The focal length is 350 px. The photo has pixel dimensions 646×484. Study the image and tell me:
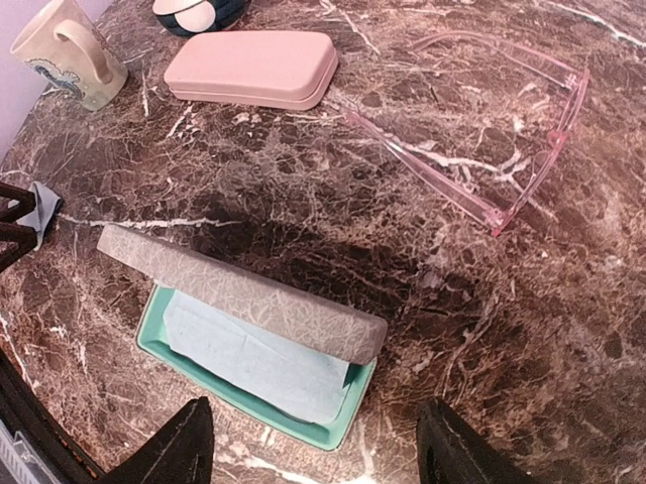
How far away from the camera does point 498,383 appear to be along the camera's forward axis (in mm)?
171

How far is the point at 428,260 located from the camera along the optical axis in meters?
0.20

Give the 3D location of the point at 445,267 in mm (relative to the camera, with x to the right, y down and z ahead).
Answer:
(81, 15, 201)

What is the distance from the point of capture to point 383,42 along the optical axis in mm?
271

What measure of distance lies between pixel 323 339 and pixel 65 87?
40.5cm

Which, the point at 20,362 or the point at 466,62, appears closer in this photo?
the point at 466,62

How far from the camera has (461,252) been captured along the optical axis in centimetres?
20.1

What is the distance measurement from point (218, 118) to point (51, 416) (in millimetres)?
331

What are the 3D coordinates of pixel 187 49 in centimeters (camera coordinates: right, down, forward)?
(-12.6, -19.2, 29.3)

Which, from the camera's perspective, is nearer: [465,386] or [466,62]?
[465,386]

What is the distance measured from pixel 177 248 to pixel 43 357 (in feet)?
0.85

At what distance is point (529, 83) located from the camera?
0.22 metres

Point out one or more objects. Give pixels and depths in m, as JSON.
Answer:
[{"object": "light-blue cloth", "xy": [251, 364], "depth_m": 0.208}, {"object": "pink-framed sunglasses", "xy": [559, 137], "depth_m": 0.205}]

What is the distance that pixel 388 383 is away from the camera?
189mm

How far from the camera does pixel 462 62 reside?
24.5 centimetres

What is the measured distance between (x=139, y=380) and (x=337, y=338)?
0.626 ft

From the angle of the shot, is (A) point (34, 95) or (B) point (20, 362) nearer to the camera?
(B) point (20, 362)

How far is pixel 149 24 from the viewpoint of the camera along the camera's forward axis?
0.40 meters
